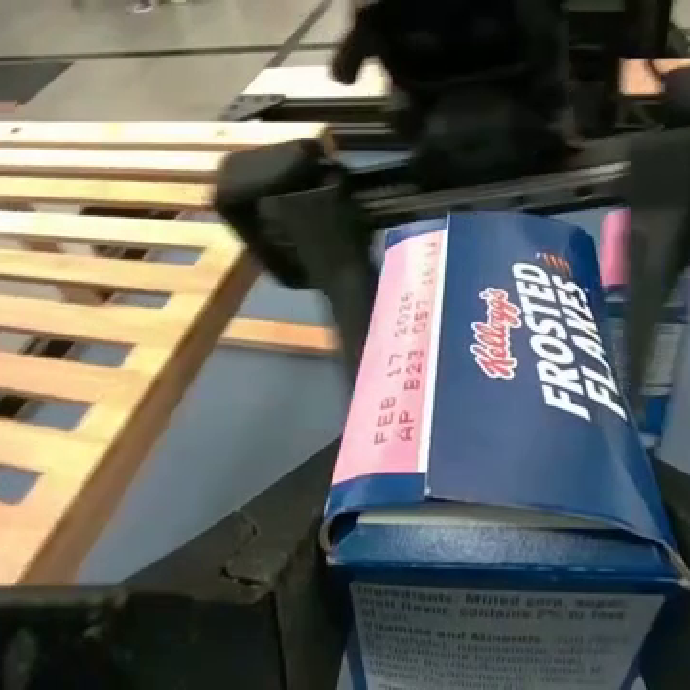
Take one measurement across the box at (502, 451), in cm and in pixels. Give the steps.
Physical size ~ 4.0 cm
Edge pixels: (342, 451), (643, 451)
Apparent size = 643 - 342 = 301 px
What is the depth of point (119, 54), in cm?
311.0
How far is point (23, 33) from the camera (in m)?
3.512
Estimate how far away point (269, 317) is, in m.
0.468
